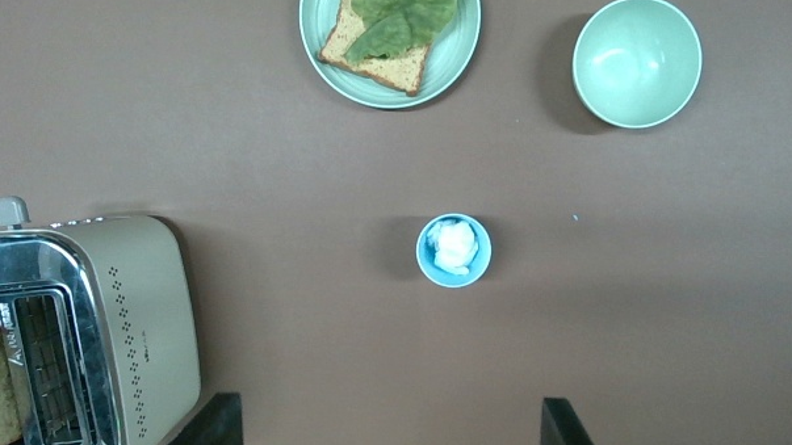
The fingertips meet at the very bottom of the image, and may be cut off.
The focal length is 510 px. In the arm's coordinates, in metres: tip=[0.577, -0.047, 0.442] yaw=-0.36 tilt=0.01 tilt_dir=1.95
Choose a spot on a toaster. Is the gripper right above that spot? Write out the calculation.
Toaster: pixel (100, 355)
Where the gripper would land: (419, 263)
Gap right in the image ≈ -0.278 m
Gap up in the image ≈ -0.061 m
Image right, in the arm's axes = (cos(yaw), sin(yaw)) = (cos(-0.36), sin(-0.36)) = (0.936, -0.352)
Image up, in the arm's axes = (-sin(yaw), cos(yaw)) = (0.352, 0.936)
Move = gap right × image right + gap up × image up = -0.278 × (0.936, -0.352) + (-0.061) × (0.352, 0.936) = (-0.282, 0.041) m
New position = tip + move = (0.577, -0.047) + (-0.282, 0.041) = (0.295, -0.006) m
Distance to move = √((-0.282)² + 0.041²) = 0.285 m
Lined up (within 0.02 m)? 0.285 ≥ 0.02, so no
